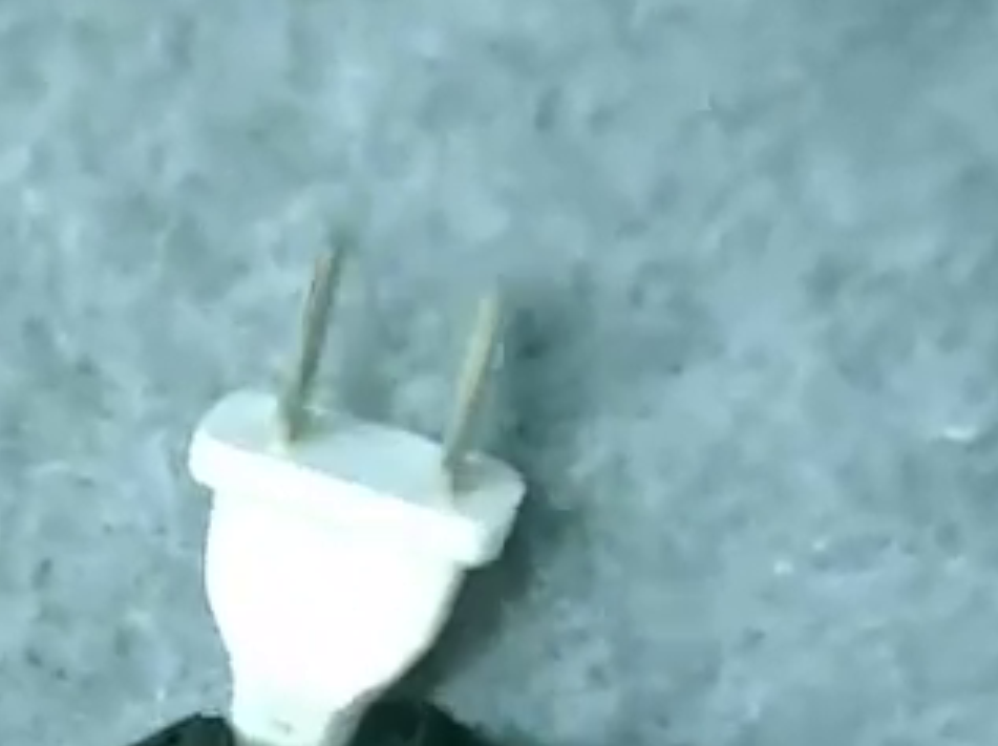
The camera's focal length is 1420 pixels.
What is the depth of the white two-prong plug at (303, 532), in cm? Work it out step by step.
Physical span ≈ 2.2 cm
Endpoints: (189, 459), (444, 622)
Apparent span = √((444 - 189)² + (622 - 459)²) = 303 px
Distance = focal length × physical span / apparent span = 1420 × 2.2 / 303 = 10.3 cm
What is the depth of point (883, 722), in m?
0.111
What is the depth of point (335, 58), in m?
0.103
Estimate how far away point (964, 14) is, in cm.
9.4
